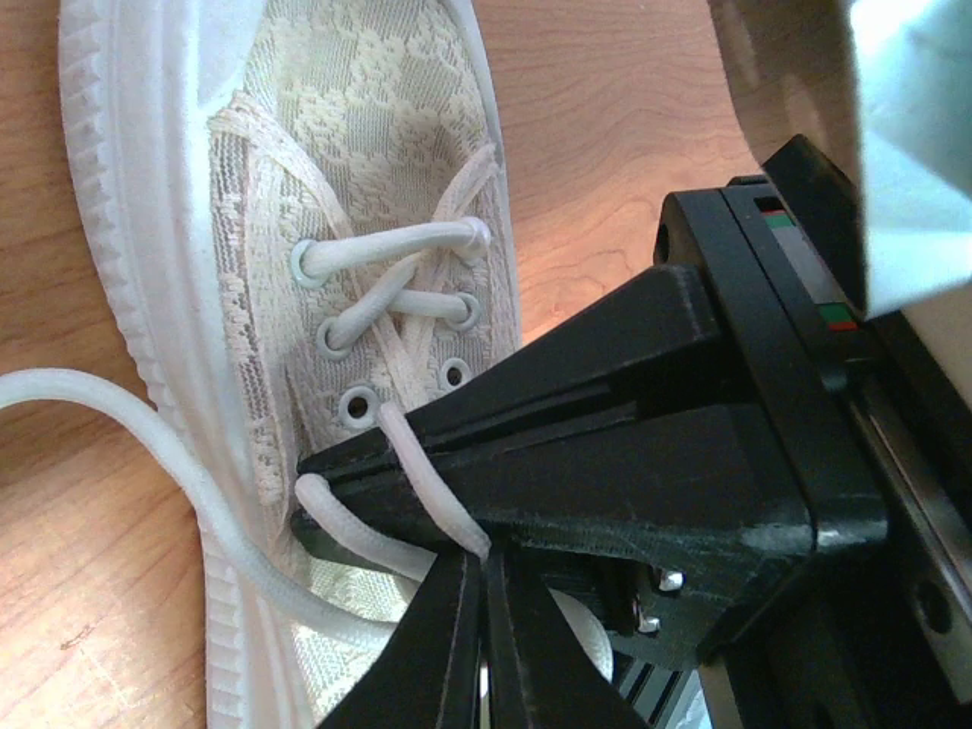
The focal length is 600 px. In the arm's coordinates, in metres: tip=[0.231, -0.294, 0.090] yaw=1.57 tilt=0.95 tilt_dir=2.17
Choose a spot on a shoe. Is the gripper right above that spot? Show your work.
Shoe: at (289, 170)
Where the gripper would land: (389, 554)
Offset right in the picture ≈ -0.018 m
Offset up in the picture ≈ 0.070 m
Picture right, in the arm's axes = (cos(yaw), sin(yaw)) = (cos(1.57), sin(1.57)) = (0.001, 1.000)
Picture up, in the arm's axes = (-sin(yaw), cos(yaw)) = (-1.000, 0.001)
Move = offset right * picture right + offset up * picture up = -0.018 * (0.001, 1.000) + 0.070 * (-1.000, 0.001) = (-0.070, -0.018) m
Goal = tip + move = (0.231, -0.294) + (-0.070, -0.018) = (0.161, -0.312) m
Distance to move = sqrt((-0.070)^2 + (-0.018)^2) = 0.072 m
Lined up (within 0.02 m)? 0.072 >= 0.02, so no
